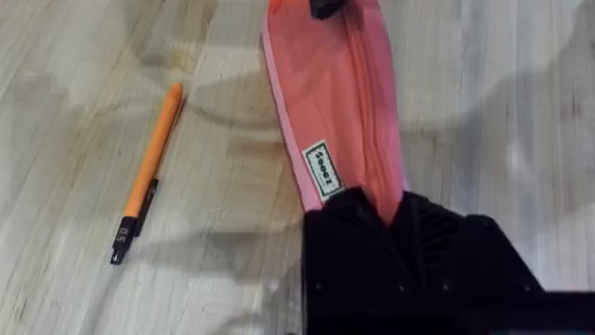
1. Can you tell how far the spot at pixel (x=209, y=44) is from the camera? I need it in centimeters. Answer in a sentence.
As far as I can tell, the spot at pixel (x=209, y=44) is 29.6 centimetres from the camera.
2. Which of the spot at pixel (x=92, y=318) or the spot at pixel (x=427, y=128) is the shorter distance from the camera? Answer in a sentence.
Between the spot at pixel (x=92, y=318) and the spot at pixel (x=427, y=128), the one closer to the camera is the spot at pixel (x=92, y=318).
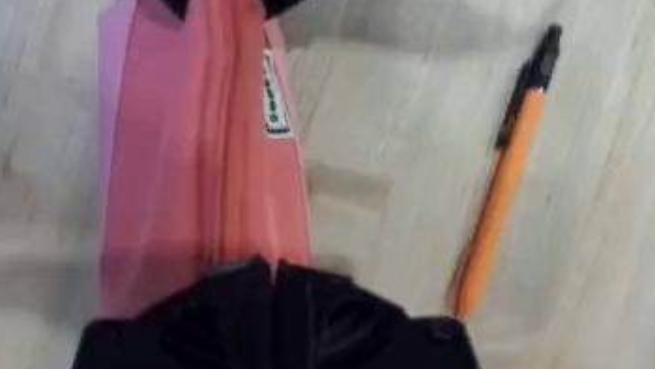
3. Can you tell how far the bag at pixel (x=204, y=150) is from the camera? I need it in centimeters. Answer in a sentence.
As far as I can tell, the bag at pixel (x=204, y=150) is 22.3 centimetres from the camera.
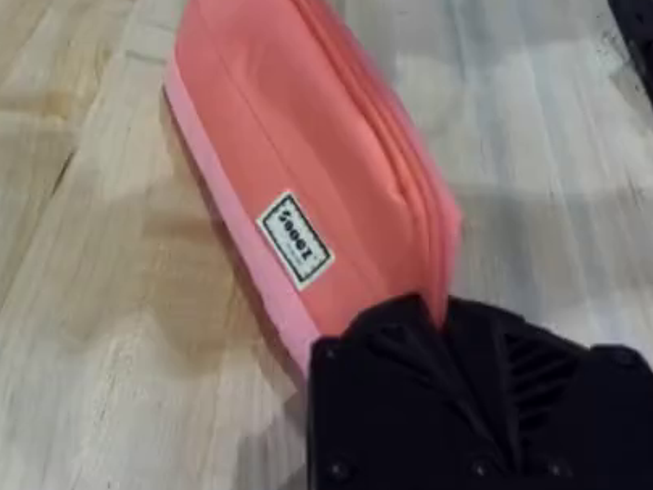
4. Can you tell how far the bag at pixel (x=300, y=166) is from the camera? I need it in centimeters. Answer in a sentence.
As far as I can tell, the bag at pixel (x=300, y=166) is 21.1 centimetres from the camera.
